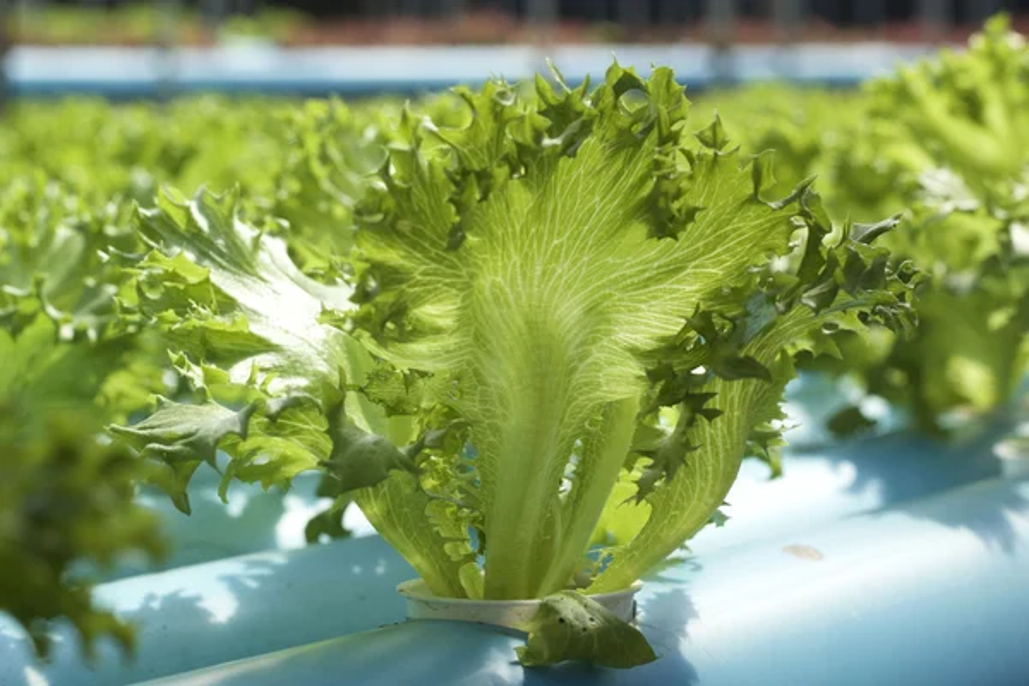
the leafy green vegetable at (513, 340) overall length: 20 centimetres
lens-to-leafy green vegetable at (513, 340) distance: 56 centimetres
